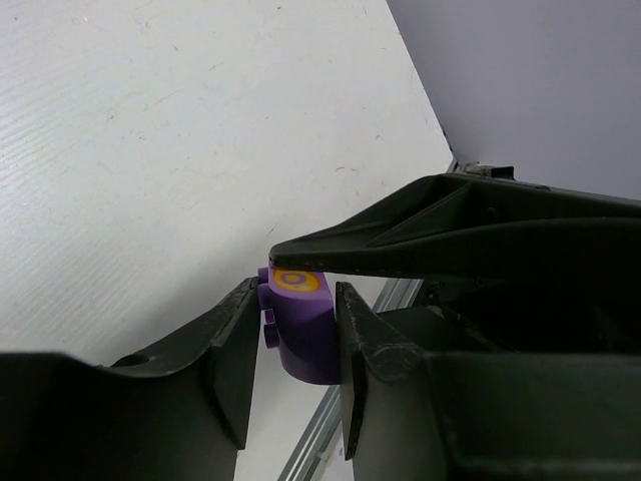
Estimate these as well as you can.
What's the z-distance of the spot at pixel (96, 167) from the camera? Tell me briefly.
Approximately 24.8 centimetres.
What's the z-distance of the spot at pixel (324, 109) from the camera? Tell me briefly.
Approximately 40.2 centimetres.
What's the z-distance of the spot at pixel (409, 310) from the camera? Tell me briefly.
Approximately 17.5 centimetres.
What's the z-distance of the spot at pixel (299, 430) from the camera? Tell me briefly.
Approximately 35.6 centimetres.
What's the z-distance of the spot at pixel (474, 245) from the camera? Tell me briefly.
Approximately 11.3 centimetres.
What's the z-distance of the spot at pixel (345, 86) from the camera? Tell me briefly.
Approximately 42.9 centimetres.
Measure the straight-line distance from the spot at pixel (409, 310) to the spot at pixel (299, 430). Answer in a sentence.
It comes to 23.5 centimetres.
Find the distance between the spot at pixel (630, 344) and the camera. Answer in a sentence.
The spot at pixel (630, 344) sits about 10.5 centimetres away.
